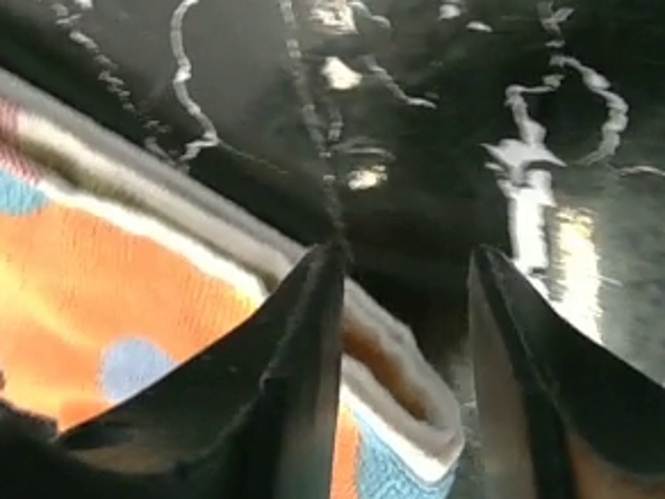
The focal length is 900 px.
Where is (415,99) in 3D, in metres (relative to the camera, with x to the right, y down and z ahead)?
(0.015, -0.026, 0.155)

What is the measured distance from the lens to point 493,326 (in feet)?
0.36

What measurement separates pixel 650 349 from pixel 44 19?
0.466 ft

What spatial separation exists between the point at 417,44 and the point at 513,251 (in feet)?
0.15

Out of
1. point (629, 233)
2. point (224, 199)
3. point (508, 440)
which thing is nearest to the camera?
point (508, 440)

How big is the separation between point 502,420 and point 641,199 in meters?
0.06

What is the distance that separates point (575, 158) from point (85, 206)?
106 millimetres

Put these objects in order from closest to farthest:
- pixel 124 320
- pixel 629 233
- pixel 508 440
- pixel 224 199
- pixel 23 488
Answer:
pixel 23 488 < pixel 508 440 < pixel 629 233 < pixel 224 199 < pixel 124 320

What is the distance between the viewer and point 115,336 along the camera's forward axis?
0.762 feet

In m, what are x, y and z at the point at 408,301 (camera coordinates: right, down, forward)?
(0.017, 0.011, 0.196)

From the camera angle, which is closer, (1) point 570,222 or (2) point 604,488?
(2) point 604,488

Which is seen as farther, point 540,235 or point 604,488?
point 540,235

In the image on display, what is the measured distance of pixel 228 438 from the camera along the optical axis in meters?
0.08

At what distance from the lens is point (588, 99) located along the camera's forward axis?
0.448 ft

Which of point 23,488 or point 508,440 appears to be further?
point 508,440

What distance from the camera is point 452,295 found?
0.19 meters

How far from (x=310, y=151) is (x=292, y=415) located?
0.313ft

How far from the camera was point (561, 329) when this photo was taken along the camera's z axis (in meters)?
0.10

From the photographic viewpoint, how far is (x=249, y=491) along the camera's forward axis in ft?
0.23

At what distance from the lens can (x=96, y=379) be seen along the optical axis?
253mm

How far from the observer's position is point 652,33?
12.3 cm

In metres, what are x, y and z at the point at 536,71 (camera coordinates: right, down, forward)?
(0.033, -0.028, 0.138)
